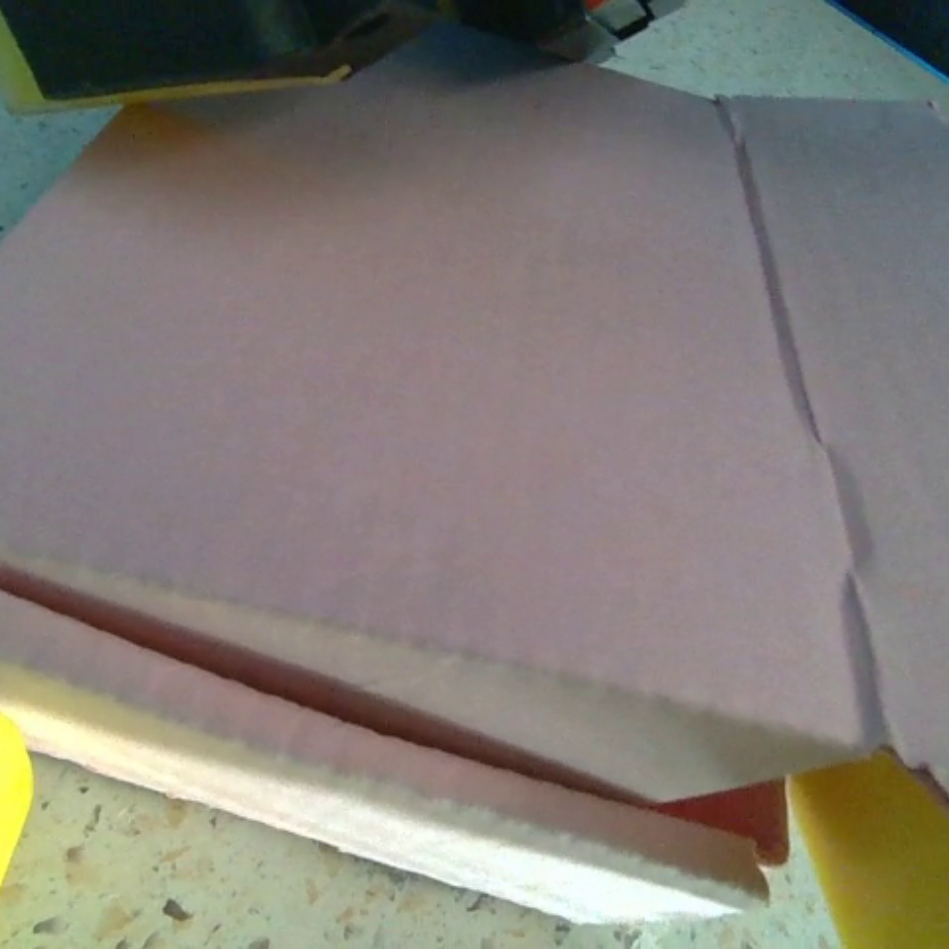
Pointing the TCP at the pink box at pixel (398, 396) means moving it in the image up.
